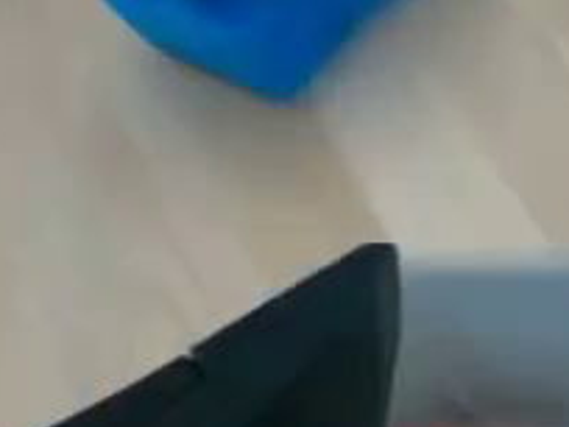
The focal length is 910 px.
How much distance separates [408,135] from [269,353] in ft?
0.903

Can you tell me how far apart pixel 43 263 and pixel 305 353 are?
30.7 centimetres

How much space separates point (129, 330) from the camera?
1.110 feet

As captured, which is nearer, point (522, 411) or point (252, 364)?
point (252, 364)

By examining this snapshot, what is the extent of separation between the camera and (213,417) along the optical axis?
6.9 cm

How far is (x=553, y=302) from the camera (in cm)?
21.0

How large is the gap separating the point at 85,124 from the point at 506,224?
0.644ft

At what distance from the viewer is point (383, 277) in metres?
0.098

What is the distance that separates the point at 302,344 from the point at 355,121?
286 mm

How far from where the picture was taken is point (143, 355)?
12.98 inches

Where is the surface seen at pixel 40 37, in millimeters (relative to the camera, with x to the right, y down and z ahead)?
(-112, -85, 468)

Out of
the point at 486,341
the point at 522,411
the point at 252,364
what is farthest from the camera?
the point at 522,411

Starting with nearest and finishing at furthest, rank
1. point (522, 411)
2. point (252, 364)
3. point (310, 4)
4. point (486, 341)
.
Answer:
point (252, 364)
point (486, 341)
point (522, 411)
point (310, 4)

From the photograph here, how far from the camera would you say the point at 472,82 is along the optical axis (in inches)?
13.87

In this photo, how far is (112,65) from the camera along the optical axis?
435mm

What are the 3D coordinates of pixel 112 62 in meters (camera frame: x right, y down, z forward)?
(-0.074, -0.069, 0.437)

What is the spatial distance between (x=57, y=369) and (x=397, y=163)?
13.5 centimetres

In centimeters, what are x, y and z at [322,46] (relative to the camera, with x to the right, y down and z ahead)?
(1.6, -6.8, 37.5)

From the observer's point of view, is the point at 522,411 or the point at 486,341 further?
the point at 522,411

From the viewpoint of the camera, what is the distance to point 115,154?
15.64 inches

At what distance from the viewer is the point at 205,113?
39.4cm

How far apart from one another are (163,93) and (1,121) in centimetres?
7.4
